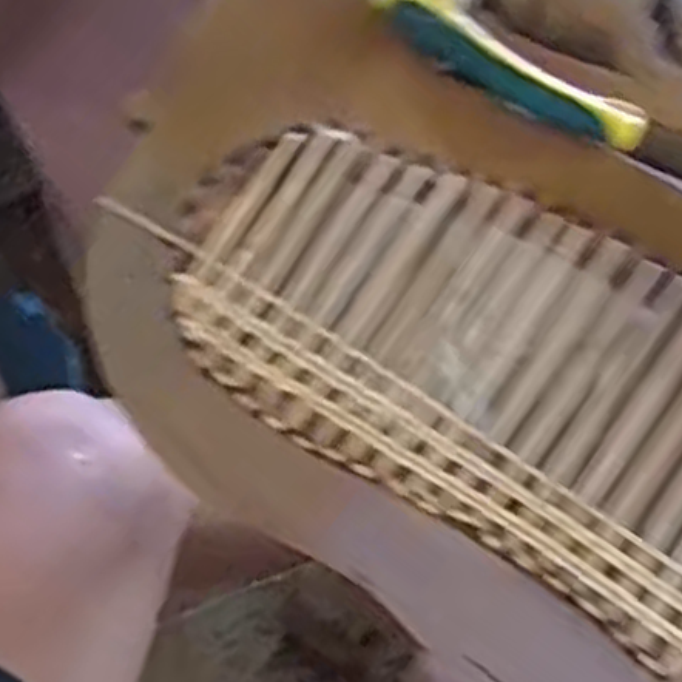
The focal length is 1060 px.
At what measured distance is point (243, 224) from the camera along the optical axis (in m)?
0.45

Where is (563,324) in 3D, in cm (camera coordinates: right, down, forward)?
(8.9, -0.6, 42.3)

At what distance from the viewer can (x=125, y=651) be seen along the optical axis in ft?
1.78

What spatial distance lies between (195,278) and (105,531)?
0.14 metres

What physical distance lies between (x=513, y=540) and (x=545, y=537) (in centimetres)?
1.2

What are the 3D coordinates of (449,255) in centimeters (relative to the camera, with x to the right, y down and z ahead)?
(4.5, -3.5, 43.8)

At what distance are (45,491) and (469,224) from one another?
0.784 feet

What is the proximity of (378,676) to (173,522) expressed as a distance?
367mm

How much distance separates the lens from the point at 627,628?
1.305 feet

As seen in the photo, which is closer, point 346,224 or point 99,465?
point 346,224

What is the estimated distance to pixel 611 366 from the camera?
0.42 meters

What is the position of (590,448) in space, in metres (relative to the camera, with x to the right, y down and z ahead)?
(0.096, 0.041, 0.414)

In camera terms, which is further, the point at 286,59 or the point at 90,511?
the point at 90,511

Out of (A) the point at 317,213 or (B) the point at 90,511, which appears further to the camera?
(B) the point at 90,511

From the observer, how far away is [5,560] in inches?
19.58

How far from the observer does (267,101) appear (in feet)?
1.51

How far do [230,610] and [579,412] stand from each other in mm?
572

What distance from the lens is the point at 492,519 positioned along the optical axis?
41.6 centimetres

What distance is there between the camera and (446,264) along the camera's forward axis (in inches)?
17.25

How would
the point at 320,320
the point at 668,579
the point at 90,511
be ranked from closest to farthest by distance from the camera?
the point at 668,579
the point at 320,320
the point at 90,511

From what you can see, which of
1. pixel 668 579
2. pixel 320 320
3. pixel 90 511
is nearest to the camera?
pixel 668 579

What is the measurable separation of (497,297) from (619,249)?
5.2cm

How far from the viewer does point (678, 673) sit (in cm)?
39.5
